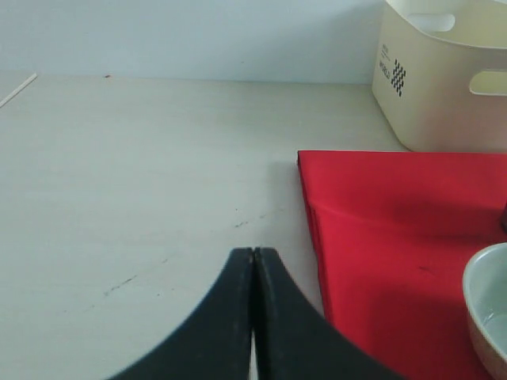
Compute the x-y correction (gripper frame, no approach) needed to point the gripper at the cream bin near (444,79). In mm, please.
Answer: Right by 211 mm / up by 15 mm
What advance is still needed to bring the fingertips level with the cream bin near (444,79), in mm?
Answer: Roughly 344 mm
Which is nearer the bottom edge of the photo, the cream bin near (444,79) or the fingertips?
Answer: The fingertips
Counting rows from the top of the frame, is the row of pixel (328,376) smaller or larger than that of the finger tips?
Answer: Larger
